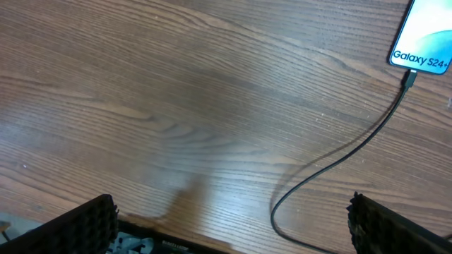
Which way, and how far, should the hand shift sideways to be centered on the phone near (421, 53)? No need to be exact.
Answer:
My estimate is 26 cm right.
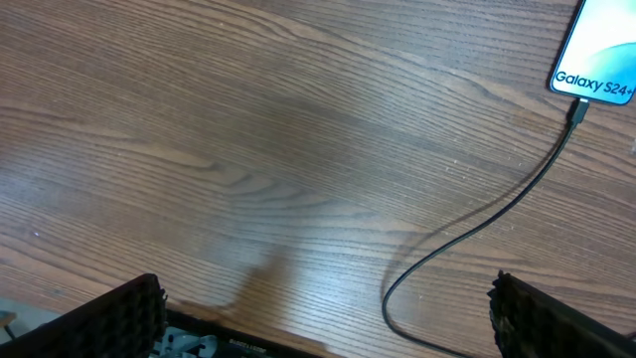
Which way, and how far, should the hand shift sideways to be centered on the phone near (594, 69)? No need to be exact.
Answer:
My estimate is 25 cm right.
